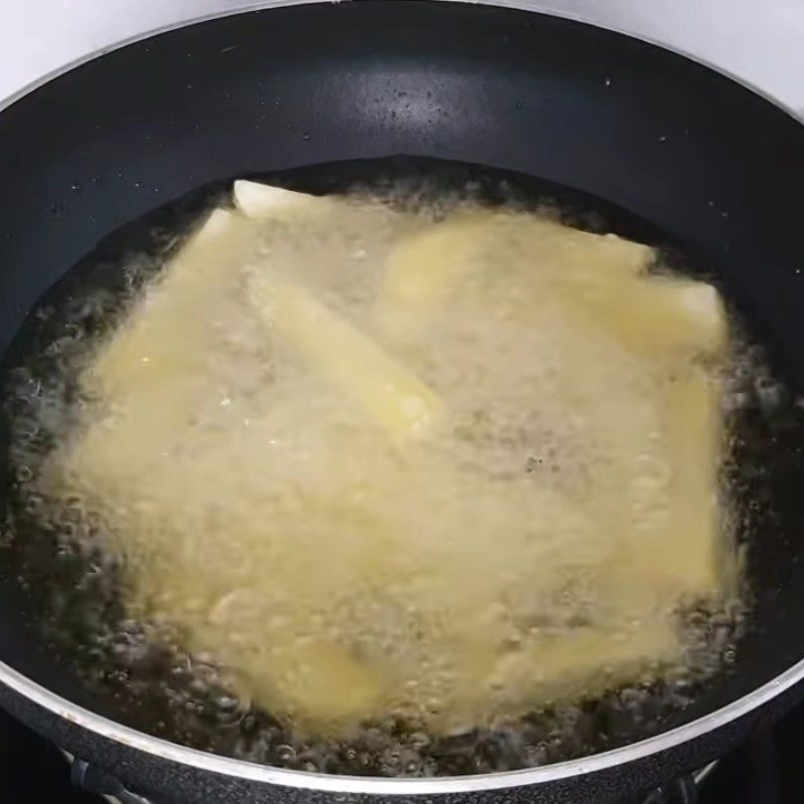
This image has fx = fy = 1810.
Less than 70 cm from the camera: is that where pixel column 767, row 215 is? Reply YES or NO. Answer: YES
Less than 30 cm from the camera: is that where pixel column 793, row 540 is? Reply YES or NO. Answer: NO
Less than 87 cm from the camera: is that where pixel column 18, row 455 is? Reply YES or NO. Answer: YES
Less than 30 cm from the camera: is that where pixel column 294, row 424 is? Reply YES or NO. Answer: NO
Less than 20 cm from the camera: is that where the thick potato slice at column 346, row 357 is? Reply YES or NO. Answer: NO
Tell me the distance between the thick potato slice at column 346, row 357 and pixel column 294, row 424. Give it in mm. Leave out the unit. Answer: 25
